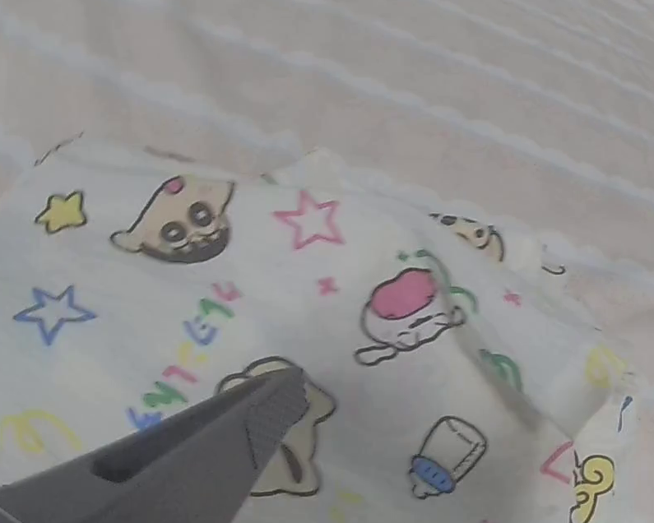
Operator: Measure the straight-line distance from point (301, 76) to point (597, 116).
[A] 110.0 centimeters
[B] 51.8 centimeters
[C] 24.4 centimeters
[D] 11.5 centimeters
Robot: C
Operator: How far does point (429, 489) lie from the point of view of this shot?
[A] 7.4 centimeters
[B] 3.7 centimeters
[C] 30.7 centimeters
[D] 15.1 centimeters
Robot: D
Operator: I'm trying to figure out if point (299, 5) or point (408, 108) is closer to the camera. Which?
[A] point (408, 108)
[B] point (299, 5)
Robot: A
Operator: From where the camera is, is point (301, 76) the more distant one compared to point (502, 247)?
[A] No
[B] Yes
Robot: B
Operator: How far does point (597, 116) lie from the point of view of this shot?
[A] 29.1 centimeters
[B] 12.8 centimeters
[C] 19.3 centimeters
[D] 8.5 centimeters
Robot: A
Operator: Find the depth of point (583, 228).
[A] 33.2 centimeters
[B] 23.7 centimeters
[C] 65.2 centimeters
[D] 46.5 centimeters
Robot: B
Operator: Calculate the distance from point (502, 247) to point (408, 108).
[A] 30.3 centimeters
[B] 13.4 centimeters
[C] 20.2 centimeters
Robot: B
